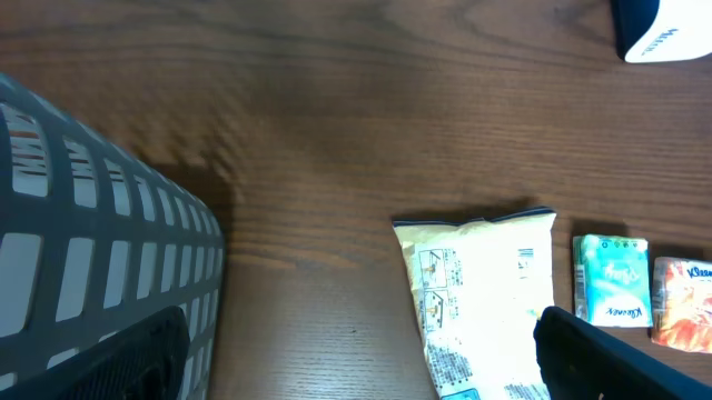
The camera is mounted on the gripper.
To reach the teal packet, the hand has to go right.
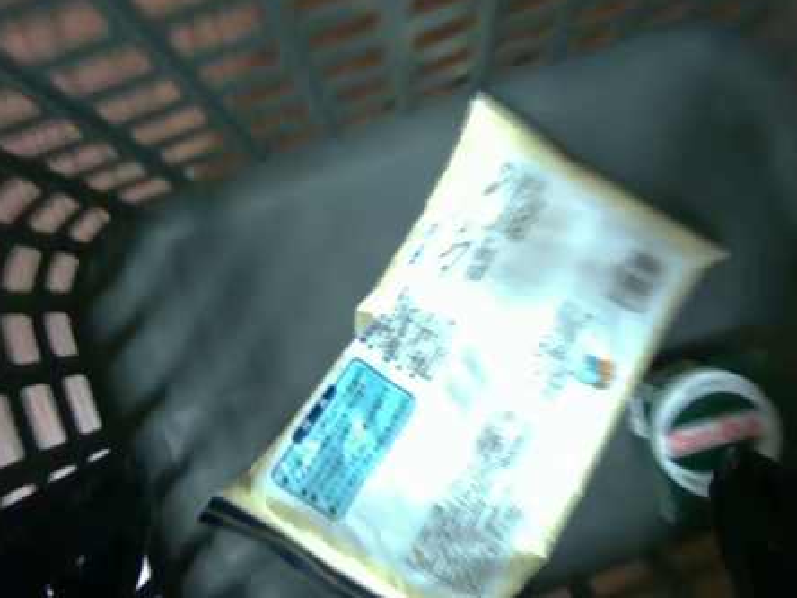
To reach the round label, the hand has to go right.
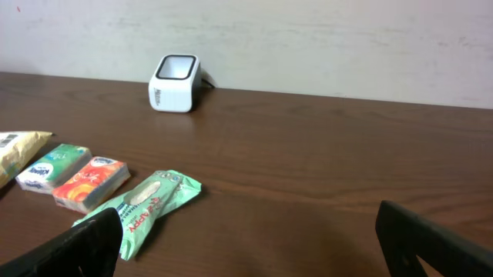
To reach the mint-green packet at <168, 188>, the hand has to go left.
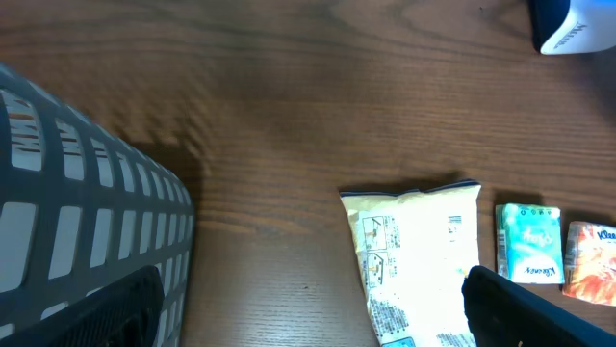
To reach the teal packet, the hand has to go right.
